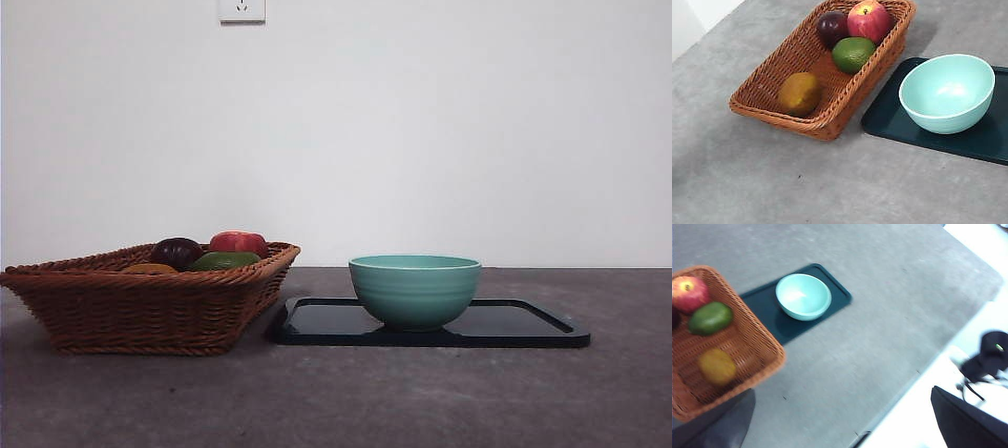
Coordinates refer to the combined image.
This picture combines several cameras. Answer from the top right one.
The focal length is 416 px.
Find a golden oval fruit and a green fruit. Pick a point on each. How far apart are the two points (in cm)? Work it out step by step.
Golden oval fruit: pixel (801, 92), depth ~ 59.9 cm
Green fruit: pixel (852, 53), depth ~ 63.0 cm
Difference across the image ~ 9.7 cm
Depth difference = 63.0 - 59.9 = 3.1 cm
Total distance = sqrt(difference across the image**2 + depth difference**2) = sqrt(9.7**2 + 3.1**2) = 10.2 cm
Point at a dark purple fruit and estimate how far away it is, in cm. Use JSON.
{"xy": [831, 29], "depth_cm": 68.0}
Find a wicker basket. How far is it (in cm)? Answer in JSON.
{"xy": [773, 104], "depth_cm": 67.2}
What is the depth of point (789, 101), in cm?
60.2
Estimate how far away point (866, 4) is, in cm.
66.4
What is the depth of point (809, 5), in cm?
88.6
